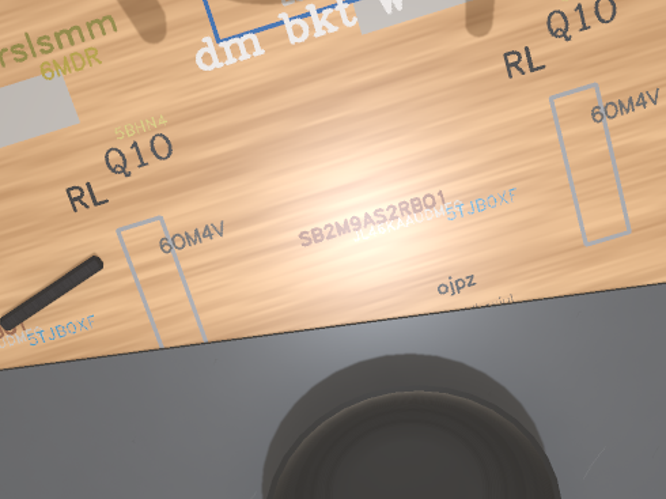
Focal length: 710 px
Tell me how far into the scene the spot at pixel 277,344 sits, measured from the camera.
37.4 cm
So how far away from us is the spot at pixel 261,203 in this picture?
35.9 cm
I'd like the distance from the camera to the spot at pixel 151,248.
36.5 cm
